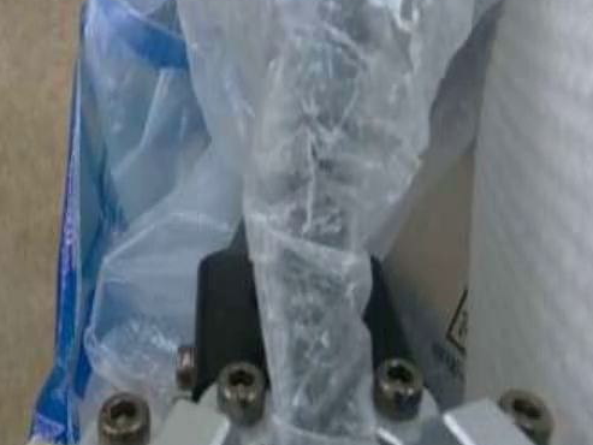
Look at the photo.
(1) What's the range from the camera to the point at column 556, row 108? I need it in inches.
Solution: 5.7
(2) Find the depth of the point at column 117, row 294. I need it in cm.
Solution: 16.8
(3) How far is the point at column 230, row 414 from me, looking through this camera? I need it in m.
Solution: 0.097
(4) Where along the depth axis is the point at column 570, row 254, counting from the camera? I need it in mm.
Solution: 138
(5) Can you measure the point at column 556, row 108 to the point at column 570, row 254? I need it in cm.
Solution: 2.6
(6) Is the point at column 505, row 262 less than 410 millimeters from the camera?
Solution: Yes.
